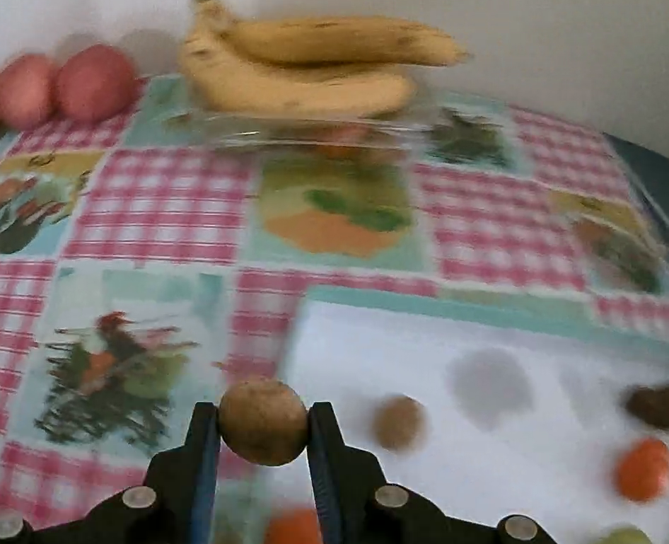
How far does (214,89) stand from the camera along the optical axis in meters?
0.262

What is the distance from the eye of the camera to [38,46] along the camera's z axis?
1.162ft

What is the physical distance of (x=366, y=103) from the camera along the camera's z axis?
0.928 feet

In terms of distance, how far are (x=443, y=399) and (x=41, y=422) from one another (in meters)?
0.221

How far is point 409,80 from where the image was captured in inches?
12.02

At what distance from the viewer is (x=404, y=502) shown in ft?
0.244

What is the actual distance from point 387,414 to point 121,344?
150mm

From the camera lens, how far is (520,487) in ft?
0.644

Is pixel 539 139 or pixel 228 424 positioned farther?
pixel 539 139

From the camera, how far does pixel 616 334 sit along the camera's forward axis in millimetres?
230

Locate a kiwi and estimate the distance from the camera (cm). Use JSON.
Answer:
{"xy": [262, 421], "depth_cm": 10.5}

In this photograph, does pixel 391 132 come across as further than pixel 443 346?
Yes

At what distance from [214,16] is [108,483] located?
310mm

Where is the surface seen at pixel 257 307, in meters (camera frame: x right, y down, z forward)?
(-0.044, 0.020, 0.243)

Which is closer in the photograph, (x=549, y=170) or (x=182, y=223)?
(x=182, y=223)

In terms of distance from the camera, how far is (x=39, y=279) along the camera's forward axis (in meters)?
0.236

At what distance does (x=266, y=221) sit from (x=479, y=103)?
276 millimetres

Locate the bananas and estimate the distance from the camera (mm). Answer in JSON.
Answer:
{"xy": [309, 66], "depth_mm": 302}

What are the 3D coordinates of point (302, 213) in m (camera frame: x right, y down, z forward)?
(-0.021, -0.039, 0.286)
